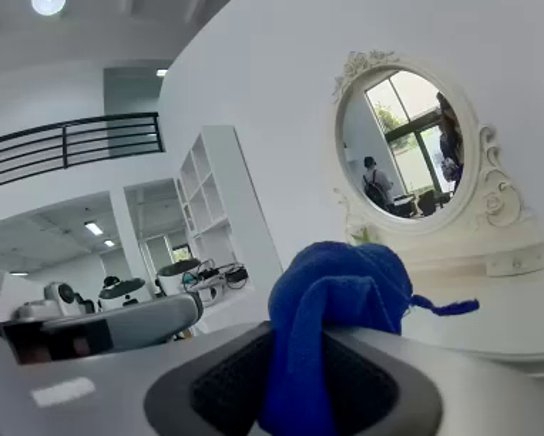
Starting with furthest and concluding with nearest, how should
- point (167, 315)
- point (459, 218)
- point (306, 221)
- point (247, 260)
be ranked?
point (247, 260) > point (306, 221) > point (459, 218) > point (167, 315)

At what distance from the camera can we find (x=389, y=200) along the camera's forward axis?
74.6 cm

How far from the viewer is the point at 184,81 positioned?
84.74 inches

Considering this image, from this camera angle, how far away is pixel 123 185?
286.3 centimetres

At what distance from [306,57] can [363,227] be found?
79.5cm

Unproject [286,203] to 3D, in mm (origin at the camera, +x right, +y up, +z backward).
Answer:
(86, 87, -1245)

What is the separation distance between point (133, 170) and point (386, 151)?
3.42 m

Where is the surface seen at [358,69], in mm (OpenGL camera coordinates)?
(303, 549, -653)

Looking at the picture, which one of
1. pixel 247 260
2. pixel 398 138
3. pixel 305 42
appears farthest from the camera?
pixel 247 260

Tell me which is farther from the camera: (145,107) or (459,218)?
(145,107)

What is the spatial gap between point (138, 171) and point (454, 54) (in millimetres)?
3659

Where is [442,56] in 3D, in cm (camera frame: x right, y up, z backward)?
(50.4, 50.1, -44.1)

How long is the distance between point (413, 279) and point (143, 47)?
5017mm

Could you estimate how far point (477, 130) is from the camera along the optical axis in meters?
0.43

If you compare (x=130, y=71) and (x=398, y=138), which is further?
(x=130, y=71)

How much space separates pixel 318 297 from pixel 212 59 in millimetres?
2028

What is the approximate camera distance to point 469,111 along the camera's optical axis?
0.43 meters

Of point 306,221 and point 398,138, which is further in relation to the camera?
point 306,221

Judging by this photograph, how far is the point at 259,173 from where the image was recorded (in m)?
1.38

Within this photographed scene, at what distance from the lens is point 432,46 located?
1.482 ft

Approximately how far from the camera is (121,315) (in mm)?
119

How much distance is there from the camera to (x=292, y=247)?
131.9 centimetres

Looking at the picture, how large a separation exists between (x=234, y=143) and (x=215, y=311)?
111.4cm
